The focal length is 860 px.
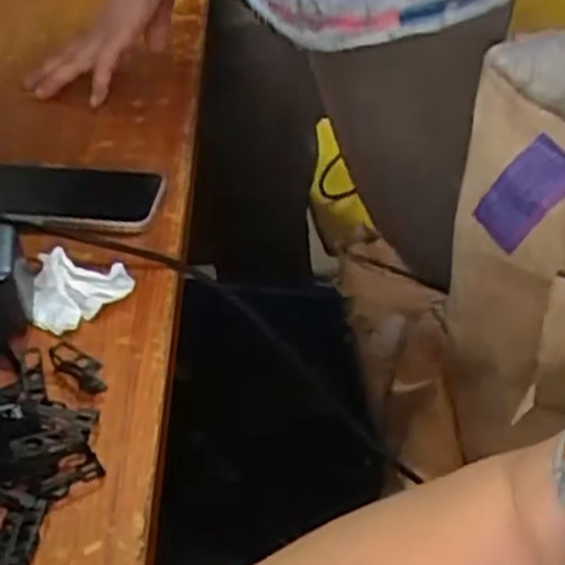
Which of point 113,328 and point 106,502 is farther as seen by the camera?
point 113,328

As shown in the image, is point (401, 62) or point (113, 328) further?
point (401, 62)

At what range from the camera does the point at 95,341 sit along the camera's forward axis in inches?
21.35

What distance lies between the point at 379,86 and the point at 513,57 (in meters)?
0.145

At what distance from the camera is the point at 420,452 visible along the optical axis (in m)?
0.844

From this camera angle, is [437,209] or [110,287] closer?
[110,287]

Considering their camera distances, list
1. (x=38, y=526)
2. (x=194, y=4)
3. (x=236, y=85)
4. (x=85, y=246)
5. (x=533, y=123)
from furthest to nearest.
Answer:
(x=236, y=85), (x=194, y=4), (x=533, y=123), (x=85, y=246), (x=38, y=526)

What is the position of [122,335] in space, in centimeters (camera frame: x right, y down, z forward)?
(-10.4, 3.4, 55.1)

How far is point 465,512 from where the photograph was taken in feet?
1.265

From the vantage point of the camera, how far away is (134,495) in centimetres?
45.4

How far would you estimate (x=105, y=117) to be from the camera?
782 mm

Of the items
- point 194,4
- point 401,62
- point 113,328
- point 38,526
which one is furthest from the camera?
point 194,4

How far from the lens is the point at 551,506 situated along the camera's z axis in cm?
37.6

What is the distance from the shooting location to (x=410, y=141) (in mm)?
1000

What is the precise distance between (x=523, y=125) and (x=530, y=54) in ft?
0.249

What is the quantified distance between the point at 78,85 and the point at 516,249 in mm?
424

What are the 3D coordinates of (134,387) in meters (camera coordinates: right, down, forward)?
(-0.090, 0.064, 0.517)

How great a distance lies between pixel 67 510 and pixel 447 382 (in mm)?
505

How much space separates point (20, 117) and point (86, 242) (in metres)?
0.226

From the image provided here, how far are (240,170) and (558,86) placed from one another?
49.4cm

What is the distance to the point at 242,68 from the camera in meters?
1.050

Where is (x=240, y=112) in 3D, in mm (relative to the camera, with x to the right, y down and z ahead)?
(-53, -213, 1111)

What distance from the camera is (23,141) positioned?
808 mm
